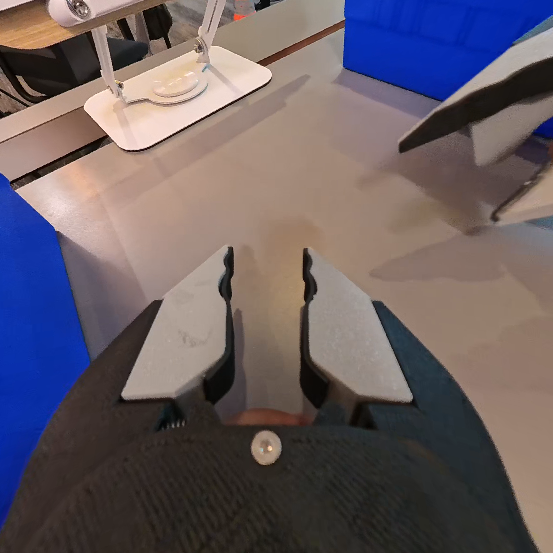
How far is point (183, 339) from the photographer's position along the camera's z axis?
3.03 inches

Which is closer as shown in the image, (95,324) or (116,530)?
(116,530)

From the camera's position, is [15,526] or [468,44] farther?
[468,44]

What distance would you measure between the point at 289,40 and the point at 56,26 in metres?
0.338

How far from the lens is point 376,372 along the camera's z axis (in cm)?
7.0

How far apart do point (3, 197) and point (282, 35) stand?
0.451 metres

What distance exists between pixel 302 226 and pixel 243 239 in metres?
0.051

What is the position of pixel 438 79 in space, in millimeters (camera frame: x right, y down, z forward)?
(172, -212, 273)

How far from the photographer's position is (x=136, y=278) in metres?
0.202

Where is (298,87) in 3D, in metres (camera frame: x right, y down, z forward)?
(0.026, -0.244, 0.322)

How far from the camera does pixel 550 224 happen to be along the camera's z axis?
202 mm

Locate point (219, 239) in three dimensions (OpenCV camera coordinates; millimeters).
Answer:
(-50, -32, 215)

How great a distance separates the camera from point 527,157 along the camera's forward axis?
23.7 centimetres

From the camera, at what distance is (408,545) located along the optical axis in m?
0.040

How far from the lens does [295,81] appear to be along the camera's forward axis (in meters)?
0.329

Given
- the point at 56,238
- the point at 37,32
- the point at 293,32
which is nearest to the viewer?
the point at 37,32

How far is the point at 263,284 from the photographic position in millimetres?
193

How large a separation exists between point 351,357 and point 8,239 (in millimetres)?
206

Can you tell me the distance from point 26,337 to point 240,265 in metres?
0.130

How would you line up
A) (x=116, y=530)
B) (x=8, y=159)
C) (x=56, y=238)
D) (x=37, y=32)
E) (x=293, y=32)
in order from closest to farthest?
1. (x=116, y=530)
2. (x=37, y=32)
3. (x=56, y=238)
4. (x=8, y=159)
5. (x=293, y=32)

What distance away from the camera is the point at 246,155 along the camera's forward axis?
0.265 metres

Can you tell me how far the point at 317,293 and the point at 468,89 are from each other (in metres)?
0.124

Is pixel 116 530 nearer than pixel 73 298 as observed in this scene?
Yes
